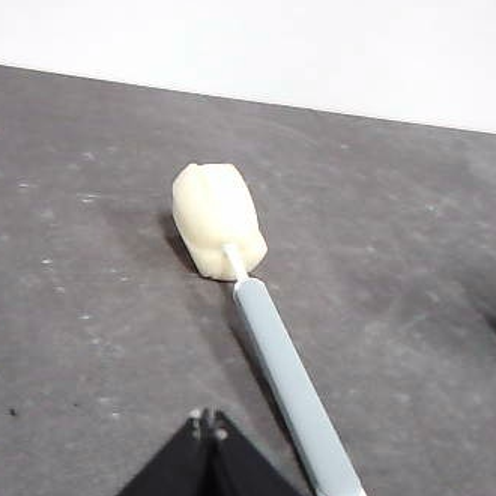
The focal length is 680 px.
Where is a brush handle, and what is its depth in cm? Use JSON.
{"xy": [335, 480], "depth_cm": 29.6}
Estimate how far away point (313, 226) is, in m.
0.566
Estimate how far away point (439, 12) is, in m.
0.866
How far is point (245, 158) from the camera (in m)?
0.668
